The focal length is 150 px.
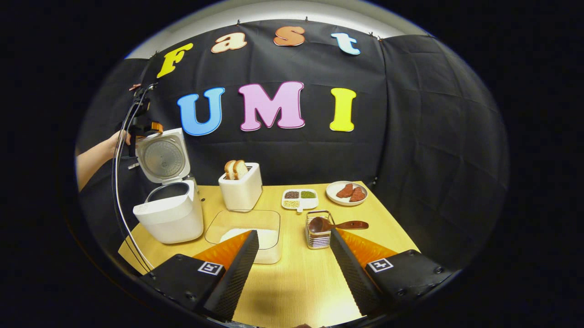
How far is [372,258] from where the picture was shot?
0.074 m

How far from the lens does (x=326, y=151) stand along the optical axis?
83.7cm

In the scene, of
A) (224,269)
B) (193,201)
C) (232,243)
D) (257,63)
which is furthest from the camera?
(257,63)

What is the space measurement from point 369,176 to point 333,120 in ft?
1.686

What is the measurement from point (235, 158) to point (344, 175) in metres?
0.680

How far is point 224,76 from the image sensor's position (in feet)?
1.971

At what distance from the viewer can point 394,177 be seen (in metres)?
0.798

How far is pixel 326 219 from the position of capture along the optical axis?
370mm

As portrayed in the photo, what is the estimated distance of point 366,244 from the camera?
0.314ft

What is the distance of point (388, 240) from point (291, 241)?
322 mm

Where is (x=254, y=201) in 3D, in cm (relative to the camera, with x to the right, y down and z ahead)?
(-16.5, 15.6, 59.0)

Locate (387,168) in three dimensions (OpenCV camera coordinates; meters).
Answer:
(0.643, 0.002, 0.853)

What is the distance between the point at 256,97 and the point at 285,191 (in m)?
0.578

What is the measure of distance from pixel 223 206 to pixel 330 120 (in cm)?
75.1

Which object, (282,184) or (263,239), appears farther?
(282,184)

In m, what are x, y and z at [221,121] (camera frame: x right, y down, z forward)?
(-0.400, -0.296, 0.702)

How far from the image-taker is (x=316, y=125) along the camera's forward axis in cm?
77.5

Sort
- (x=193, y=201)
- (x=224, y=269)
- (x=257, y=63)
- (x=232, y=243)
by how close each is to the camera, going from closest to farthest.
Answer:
1. (x=224, y=269)
2. (x=232, y=243)
3. (x=193, y=201)
4. (x=257, y=63)

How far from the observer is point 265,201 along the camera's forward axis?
63.3cm

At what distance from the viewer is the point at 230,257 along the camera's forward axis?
8.5 cm

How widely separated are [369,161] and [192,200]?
1.007 m

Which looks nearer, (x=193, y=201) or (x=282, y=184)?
(x=193, y=201)
